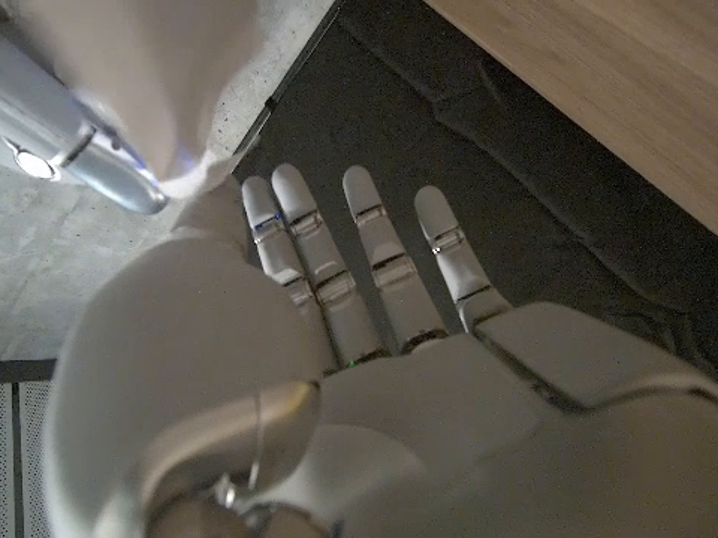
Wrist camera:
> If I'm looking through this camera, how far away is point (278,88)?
Maybe 80.8 cm.
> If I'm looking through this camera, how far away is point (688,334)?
Maybe 39.5 cm.
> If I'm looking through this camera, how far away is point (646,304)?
Maybe 41.3 cm.
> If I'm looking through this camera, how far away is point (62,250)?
Maybe 84.1 cm.
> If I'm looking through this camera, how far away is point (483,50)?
Maybe 55.0 cm.
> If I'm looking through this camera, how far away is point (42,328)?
Maybe 98.4 cm.
